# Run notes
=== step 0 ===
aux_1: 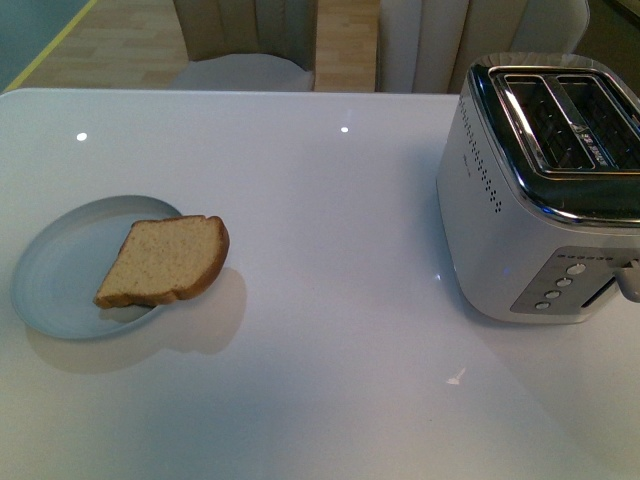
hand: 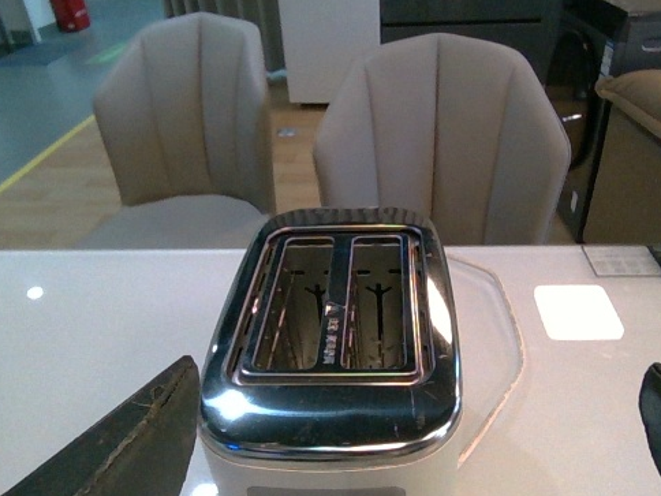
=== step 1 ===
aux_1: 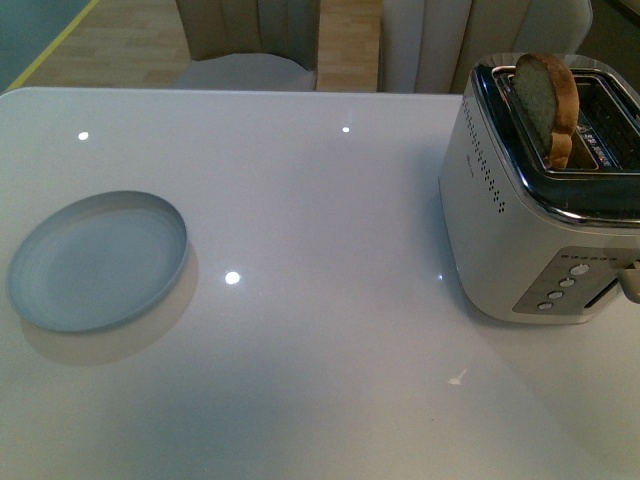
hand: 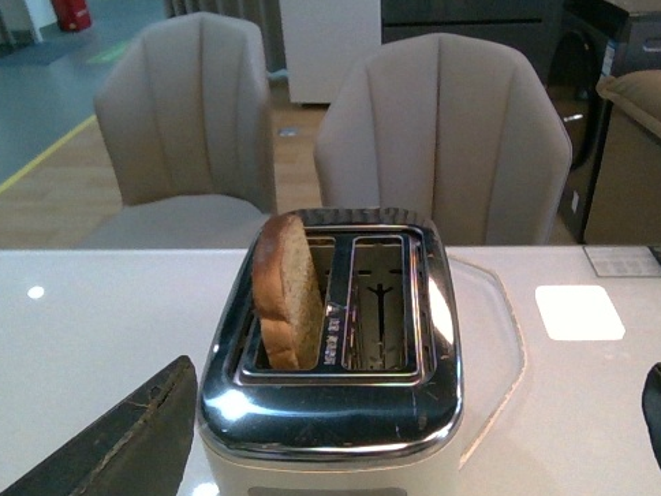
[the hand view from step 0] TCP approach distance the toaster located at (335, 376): 154 mm
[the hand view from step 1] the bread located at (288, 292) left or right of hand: Left
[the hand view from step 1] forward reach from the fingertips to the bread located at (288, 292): 200 mm
